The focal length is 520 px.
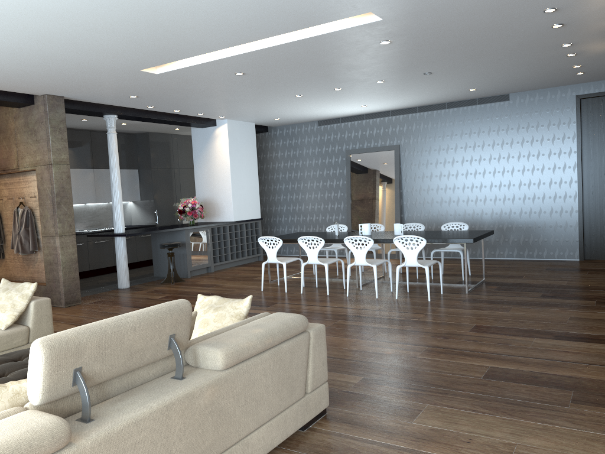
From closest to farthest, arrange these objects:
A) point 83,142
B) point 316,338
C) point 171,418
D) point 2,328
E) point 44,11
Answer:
point 171,418 → point 316,338 → point 44,11 → point 2,328 → point 83,142

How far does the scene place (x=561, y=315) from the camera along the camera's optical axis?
17.9ft

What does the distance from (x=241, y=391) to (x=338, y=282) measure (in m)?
5.69

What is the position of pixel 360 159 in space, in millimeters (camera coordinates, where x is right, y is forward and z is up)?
(1222, 11006, 1421)

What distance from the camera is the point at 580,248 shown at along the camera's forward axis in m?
9.01

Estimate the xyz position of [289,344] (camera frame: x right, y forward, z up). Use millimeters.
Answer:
(-76, 2995, -670)

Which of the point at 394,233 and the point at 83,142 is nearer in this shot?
the point at 394,233

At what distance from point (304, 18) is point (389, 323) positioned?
3.15 meters

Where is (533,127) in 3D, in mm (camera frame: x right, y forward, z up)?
(4073, 9249, 1757)

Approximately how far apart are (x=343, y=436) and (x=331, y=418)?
26 centimetres

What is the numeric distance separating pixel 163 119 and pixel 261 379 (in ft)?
25.0

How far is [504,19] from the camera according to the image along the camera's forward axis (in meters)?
5.08

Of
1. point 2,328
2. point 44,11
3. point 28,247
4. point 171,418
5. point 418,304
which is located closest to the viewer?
point 171,418

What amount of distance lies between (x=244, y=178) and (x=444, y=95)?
432 centimetres

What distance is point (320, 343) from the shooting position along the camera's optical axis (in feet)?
10.8

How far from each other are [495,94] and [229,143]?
514cm

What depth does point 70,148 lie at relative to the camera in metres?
10.5

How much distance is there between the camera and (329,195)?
454 inches

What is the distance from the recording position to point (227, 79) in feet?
22.9

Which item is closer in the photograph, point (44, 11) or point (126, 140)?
point (44, 11)

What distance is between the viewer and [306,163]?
38.5 ft

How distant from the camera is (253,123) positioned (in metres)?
11.3

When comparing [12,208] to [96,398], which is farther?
[12,208]
